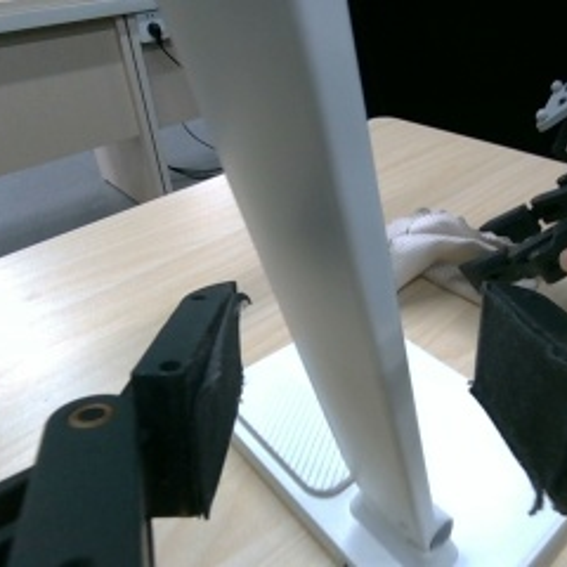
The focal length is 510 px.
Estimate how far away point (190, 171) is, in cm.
217.5
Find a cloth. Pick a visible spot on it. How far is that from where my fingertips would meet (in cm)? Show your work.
Where the fingertips would meet: pixel (361, 318), depth ≈ 11.4 cm
Cloth: pixel (435, 242), depth ≈ 36.5 cm
Ahead = object depth − fingertip depth = 36.5 − 11.4 = 25.1 cm
Right of the fingertips ≈ 7.4 cm
Down from the fingertips ≈ -3.8 cm
Total distance = √(ahead² + right² + down²) = √(25.1² + 7.4² + (-3.8)²) = 26.4 cm
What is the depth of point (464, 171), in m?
0.56
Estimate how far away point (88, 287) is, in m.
0.41
